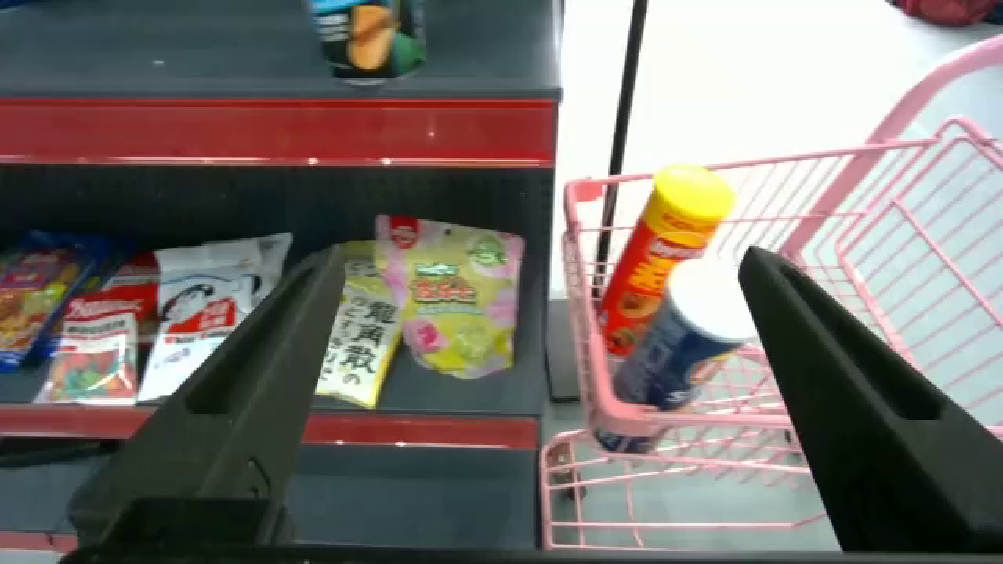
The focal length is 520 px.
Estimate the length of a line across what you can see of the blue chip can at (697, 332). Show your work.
True span ≈ 12.2 cm
Endpoints: (655, 407), (734, 268)
Apparent span = √((734 - 655)² + (407 - 268)²) = 160 px
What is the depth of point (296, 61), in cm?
35.1
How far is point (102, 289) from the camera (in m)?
0.753
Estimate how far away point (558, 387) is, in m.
1.187
